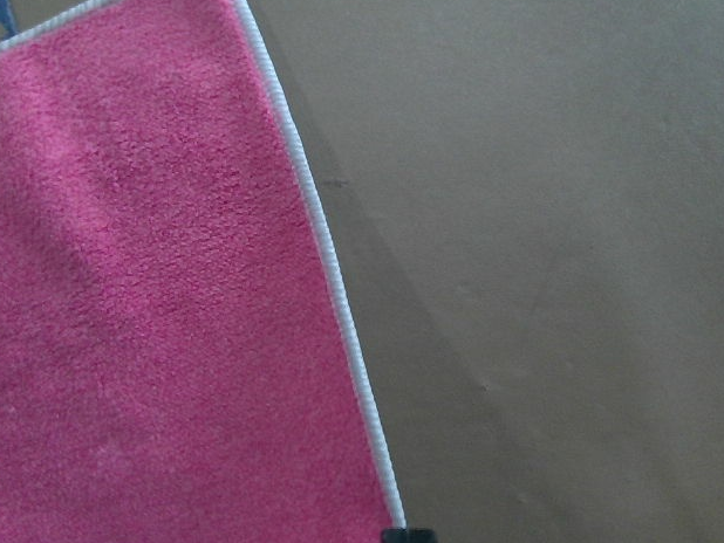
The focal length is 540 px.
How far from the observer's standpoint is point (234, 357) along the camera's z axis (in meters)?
0.204

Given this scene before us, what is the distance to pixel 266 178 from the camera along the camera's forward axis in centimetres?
20.9

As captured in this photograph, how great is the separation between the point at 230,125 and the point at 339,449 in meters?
0.131

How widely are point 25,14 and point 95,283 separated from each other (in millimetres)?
123

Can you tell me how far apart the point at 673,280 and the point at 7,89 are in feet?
0.900

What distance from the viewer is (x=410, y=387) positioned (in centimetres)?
19.8

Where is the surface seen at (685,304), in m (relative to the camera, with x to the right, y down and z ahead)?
(0.112, 0.012, 0.186)

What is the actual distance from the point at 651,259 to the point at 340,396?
12.0 centimetres

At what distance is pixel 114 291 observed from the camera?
0.698 ft

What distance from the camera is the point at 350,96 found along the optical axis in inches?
8.18

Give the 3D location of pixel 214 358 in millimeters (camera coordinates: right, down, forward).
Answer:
(-56, 33, 205)

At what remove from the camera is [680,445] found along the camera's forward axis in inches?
7.23

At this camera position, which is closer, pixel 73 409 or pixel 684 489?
pixel 684 489

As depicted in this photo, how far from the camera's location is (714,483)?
0.181 m

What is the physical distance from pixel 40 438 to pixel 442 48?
21.8 cm

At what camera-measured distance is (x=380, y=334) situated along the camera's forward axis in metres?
0.200

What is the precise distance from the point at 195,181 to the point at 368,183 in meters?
0.068

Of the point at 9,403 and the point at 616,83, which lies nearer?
the point at 616,83

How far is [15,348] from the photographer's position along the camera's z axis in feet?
0.714

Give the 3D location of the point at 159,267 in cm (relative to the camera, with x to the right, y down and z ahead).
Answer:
(-7.9, -0.2, 21.1)

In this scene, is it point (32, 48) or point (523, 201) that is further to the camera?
point (32, 48)
